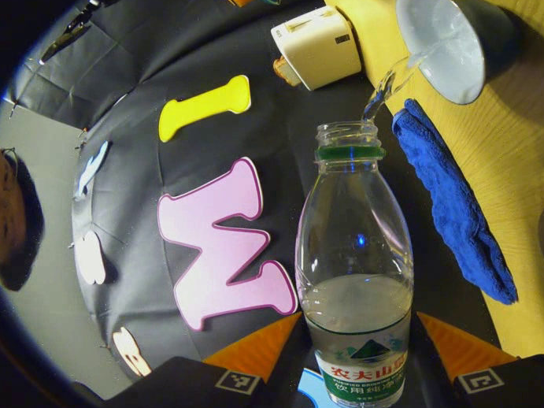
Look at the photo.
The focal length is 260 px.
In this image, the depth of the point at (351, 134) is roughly ten centimetres.
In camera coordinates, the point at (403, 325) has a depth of ten centimetres.
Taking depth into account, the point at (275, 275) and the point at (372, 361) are thirty-six centimetres apart.
